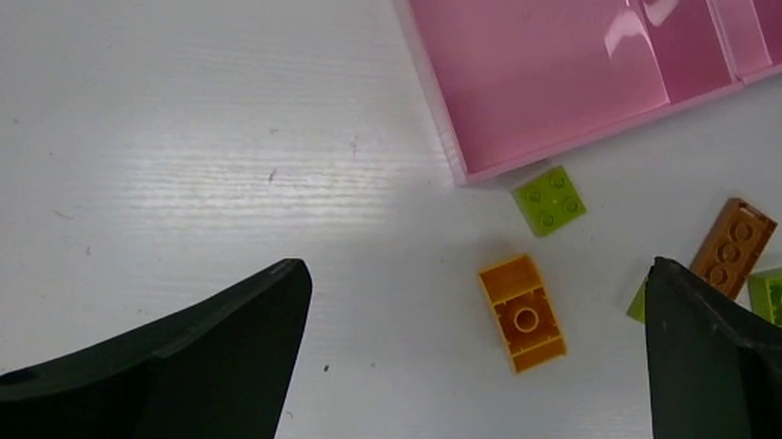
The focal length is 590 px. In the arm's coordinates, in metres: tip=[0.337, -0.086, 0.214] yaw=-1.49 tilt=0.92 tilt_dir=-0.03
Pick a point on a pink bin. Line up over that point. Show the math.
Pink bin: at (561, 11)
Spot straight below the gripper: (420, 248)
Gap right in the image: about 0.084 m
Gap up in the image: about 0.145 m
Image right, in the arm's axes = (cos(yaw), sin(yaw)) = (cos(-1.49), sin(-1.49)) = (0.081, -0.997)
Image up, in the arm's axes = (-sin(yaw), cos(yaw)) = (0.997, 0.081)
Move = gap right * image right + gap up * image up = 0.084 * (0.081, -0.997) + 0.145 * (0.997, 0.081) = (0.151, -0.072) m
Goal = tip + move = (0.337, -0.086) + (0.151, -0.072) = (0.488, -0.158) m
Length of the move = sqrt(0.151^2 + (-0.072)^2) = 0.167 m
Lined up before moving (within 0.02 m)? 0.167 >= 0.02, so no
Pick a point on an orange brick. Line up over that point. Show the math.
Orange brick: at (734, 245)
Spot straight below the gripper: (420, 248)
Gap right in the image: about 0.194 m
Gap up in the image: about 0.002 m
Image right, in the arm's axes = (cos(yaw), sin(yaw)) = (cos(-1.49), sin(-1.49)) = (0.081, -0.997)
Image up, in the arm's axes = (-sin(yaw), cos(yaw)) = (0.997, 0.081)
Move = gap right * image right + gap up * image up = 0.194 * (0.081, -0.997) + 0.002 * (0.997, 0.081) = (0.018, -0.193) m
Goal = tip + move = (0.337, -0.086) + (0.018, -0.193) = (0.355, -0.279) m
Length of the move = sqrt(0.018^2 + (-0.193)^2) = 0.194 m
Lined up before moving (within 0.02 m)? 0.194 >= 0.02, so no
